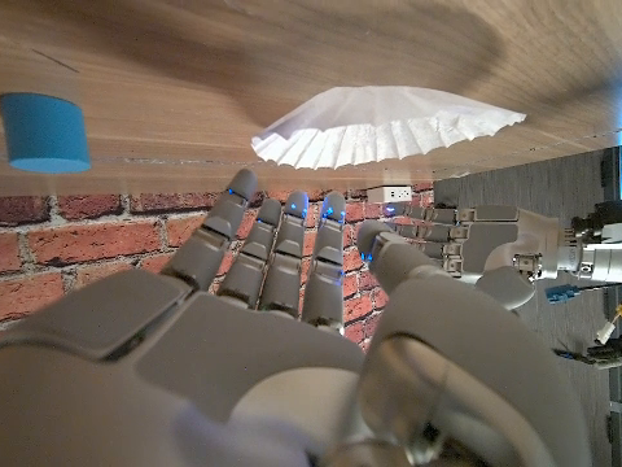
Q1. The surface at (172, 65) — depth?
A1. 15.8 centimetres.

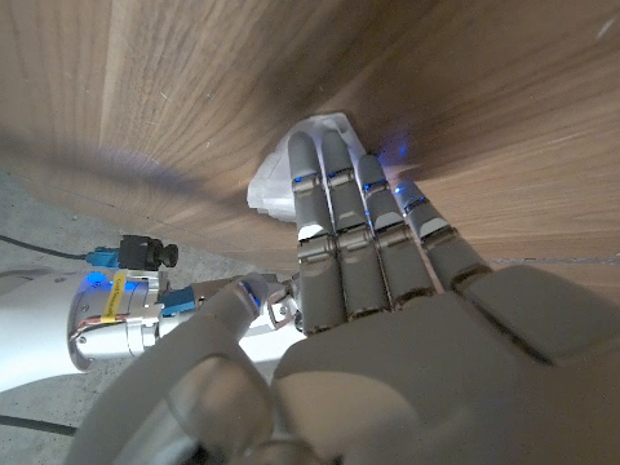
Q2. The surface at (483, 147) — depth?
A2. 13.7 centimetres.

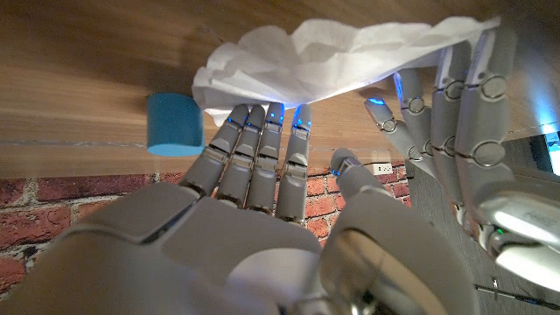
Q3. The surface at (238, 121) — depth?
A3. 13.5 centimetres.

